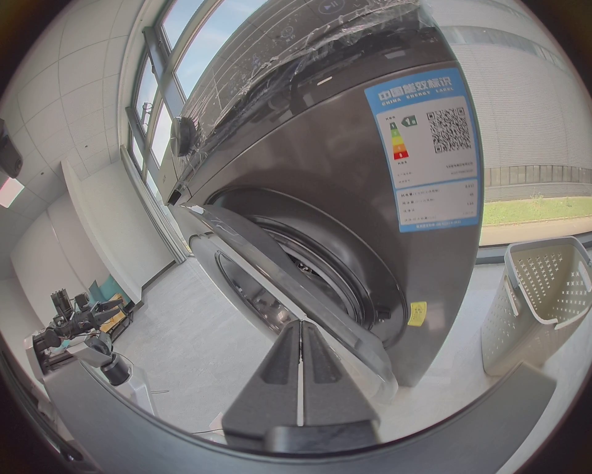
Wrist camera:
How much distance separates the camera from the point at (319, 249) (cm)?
18.7cm
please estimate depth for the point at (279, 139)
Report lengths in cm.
12.4cm
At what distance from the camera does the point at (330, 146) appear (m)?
0.109m
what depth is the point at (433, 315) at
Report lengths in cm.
14.3cm
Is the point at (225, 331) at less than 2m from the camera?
yes
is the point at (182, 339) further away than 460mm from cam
yes
